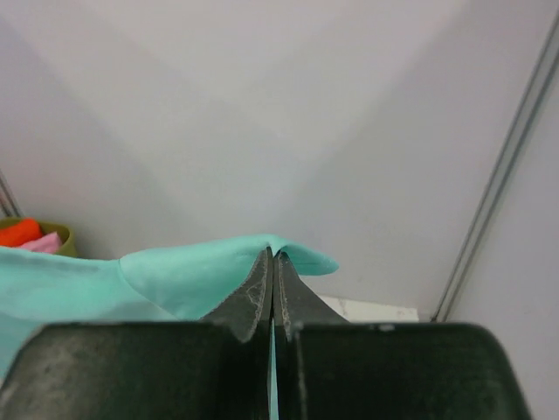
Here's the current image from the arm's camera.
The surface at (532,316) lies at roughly 20.8 inches from the camera.
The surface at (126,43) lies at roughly 26.1 inches from the camera.
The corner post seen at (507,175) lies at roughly 25.5 inches from the camera.
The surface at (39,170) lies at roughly 34.4 inches from the camera.
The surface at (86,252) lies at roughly 39.8 inches from the camera.
